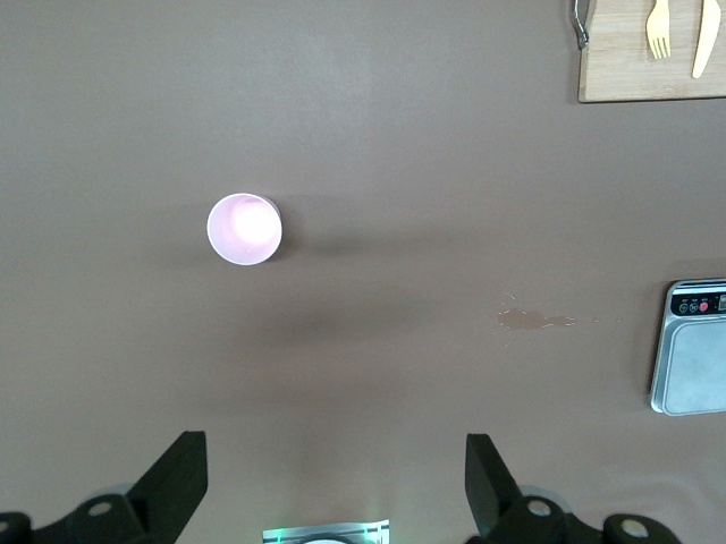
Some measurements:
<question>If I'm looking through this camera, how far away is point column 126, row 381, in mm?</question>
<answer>~579 mm.</answer>
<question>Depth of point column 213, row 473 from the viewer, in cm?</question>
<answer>~62.9 cm.</answer>
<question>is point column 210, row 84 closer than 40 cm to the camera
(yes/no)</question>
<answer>No.</answer>
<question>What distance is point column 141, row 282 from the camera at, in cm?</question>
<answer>~54.5 cm.</answer>
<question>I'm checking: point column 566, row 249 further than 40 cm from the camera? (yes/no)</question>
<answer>Yes.</answer>
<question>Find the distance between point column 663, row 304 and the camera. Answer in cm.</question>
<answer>~61.4 cm.</answer>
